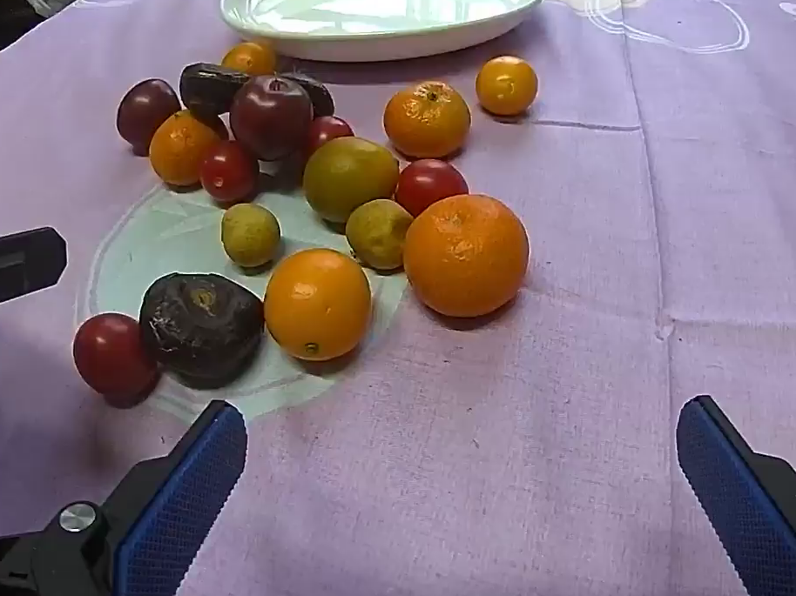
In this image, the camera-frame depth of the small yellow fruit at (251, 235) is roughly 0.20 m.
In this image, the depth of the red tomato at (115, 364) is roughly 0.15 m.
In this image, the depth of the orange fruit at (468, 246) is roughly 0.18 m.
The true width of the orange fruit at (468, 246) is 0.04 m.
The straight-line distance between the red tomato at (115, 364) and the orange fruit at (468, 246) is 0.13 m.
